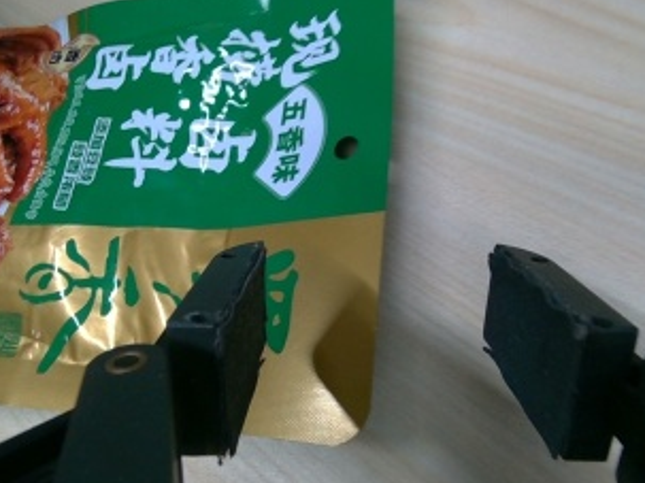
Give me the range from the camera to the spot at pixel x=614, y=41. [inches] Reply in plain English.
Answer:
It's 5.7 in away.
Please identify which of the spot at pixel x=47, y=77 and the spot at pixel x=313, y=196 is nearest the camera. Reply in plain English.
Answer:
It looks like the spot at pixel x=313, y=196 is nearer.
How far into the scene is the spot at pixel x=577, y=215, counting from the camera (inches)? Reply in plain English.
Answer:
Roughly 5.1 in from the viewpoint.
How far do you reckon the spot at pixel x=594, y=122 is from the spot at pixel x=375, y=92 (inches)? Reply in plain English.
Answer:
The distance is about 2.7 in.
Depth estimate for the spot at pixel x=375, y=92, please. [inches] Reply in plain English.
Answer:
The spot at pixel x=375, y=92 sits about 5.9 in away.
